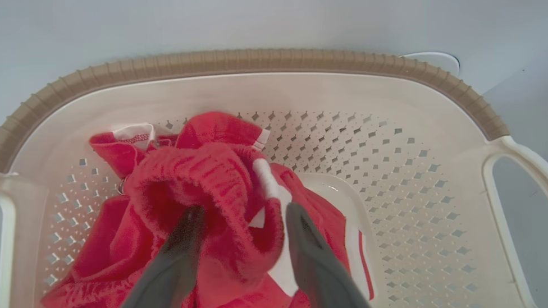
(1) Can you tell how far the surface at (179, 51) is from the camera? Reply in plain English.
Solution: Maybe 133 mm.
(2) Can you tell how far the surface at (23, 113) is from the camera? Reply in plain English.
Solution: Maybe 132 mm.
(3) Can you tell how far the surface at (12, 125) is from the camera? Reply in plain English.
Solution: Maybe 131 mm.
(4) Can you tell how far the surface at (125, 68) is from the camera? Reply in plain English.
Solution: Maybe 133 mm.
(5) Can you tell how far the surface at (90, 87) is from the camera? Reply in plain English.
Solution: Maybe 137 mm.
(6) Can you tell how far the surface at (141, 120) is from the camera? Reply in plain English.
Solution: Maybe 162 mm.
(7) What's the depth to the surface at (0, 139)? Reply in plain English.
Solution: Depth: 128 mm.
(8) Taking depth into account, what's the distance between the surface at (125, 68) and the surface at (90, 87)? Reply in plain English.
Solution: Around 25 mm.
